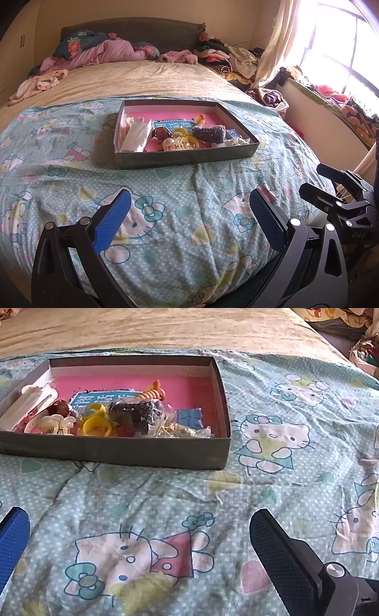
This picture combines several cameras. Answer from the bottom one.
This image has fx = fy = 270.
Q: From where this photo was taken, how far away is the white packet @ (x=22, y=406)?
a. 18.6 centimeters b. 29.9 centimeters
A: b. 29.9 centimeters
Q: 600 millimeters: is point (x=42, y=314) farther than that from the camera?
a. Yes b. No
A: a. Yes
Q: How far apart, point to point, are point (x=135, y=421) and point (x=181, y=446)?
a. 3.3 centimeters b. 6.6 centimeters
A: b. 6.6 centimeters
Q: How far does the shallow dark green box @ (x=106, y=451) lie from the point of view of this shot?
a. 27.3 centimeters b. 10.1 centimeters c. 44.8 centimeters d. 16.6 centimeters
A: a. 27.3 centimeters
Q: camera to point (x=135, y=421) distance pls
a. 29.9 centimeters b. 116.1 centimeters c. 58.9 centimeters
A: a. 29.9 centimeters
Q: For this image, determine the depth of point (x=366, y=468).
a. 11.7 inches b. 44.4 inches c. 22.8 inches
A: a. 11.7 inches
